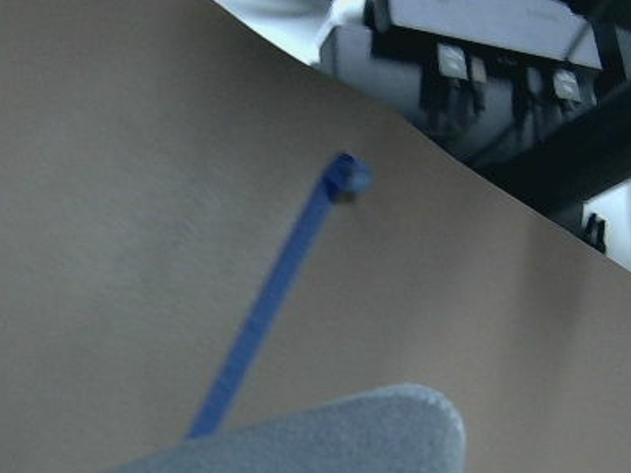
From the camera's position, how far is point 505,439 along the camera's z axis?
34.0 centimetres

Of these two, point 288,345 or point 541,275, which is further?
point 541,275

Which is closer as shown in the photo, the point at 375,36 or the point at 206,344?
the point at 206,344

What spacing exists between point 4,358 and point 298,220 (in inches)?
5.15

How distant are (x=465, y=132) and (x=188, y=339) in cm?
21.4

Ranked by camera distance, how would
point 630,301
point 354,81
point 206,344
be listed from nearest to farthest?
point 206,344
point 630,301
point 354,81

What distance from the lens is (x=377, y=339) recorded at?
33.2 centimetres

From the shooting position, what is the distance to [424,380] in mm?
334

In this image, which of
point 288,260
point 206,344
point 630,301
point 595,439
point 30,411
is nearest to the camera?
point 30,411

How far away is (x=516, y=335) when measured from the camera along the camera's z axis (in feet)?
1.17

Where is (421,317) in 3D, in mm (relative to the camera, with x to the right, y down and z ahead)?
(48, 37, 342)

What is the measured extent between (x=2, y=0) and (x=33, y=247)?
0.10 metres

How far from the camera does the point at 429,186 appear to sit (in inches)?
14.22

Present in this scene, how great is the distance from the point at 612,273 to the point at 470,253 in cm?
8.2

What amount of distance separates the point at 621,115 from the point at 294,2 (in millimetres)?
228

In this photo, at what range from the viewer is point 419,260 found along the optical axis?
0.35 m

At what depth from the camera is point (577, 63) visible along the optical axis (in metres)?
0.46

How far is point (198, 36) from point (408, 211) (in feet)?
0.40

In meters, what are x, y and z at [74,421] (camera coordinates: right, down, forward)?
(-0.090, 0.070, 0.283)

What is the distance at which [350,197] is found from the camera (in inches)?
13.60

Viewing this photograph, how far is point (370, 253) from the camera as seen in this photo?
34.1 cm

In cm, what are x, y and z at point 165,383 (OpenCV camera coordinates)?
(-5.9, 5.8, 29.7)

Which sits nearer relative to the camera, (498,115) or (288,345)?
(288,345)
